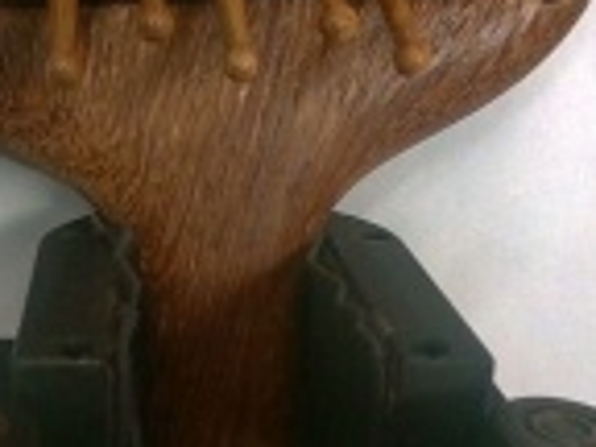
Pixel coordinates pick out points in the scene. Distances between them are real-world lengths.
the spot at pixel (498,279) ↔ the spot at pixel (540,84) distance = 23 millimetres
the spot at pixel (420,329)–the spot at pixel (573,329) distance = 47 millimetres
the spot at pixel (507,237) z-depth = 113 millimetres
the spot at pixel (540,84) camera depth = 113 millimetres
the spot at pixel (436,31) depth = 84 millimetres
